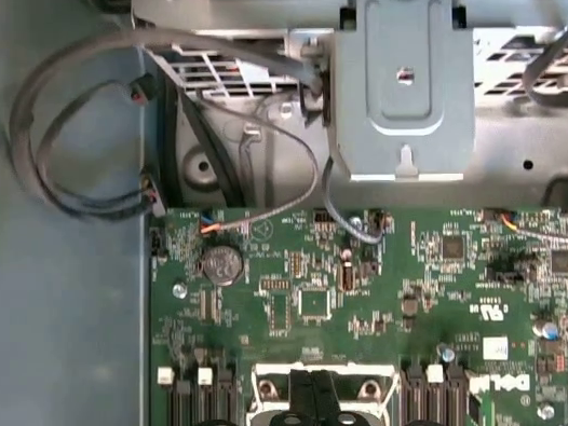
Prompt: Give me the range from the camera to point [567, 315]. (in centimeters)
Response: about 22.5 centimeters

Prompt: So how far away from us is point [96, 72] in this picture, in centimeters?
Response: about 16.6 centimeters

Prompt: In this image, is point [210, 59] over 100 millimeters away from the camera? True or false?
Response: true

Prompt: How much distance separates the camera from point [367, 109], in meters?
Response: about 0.148 meters

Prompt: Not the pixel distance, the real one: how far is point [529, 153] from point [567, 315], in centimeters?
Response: about 9.1 centimeters

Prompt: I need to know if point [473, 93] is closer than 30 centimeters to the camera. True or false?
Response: true

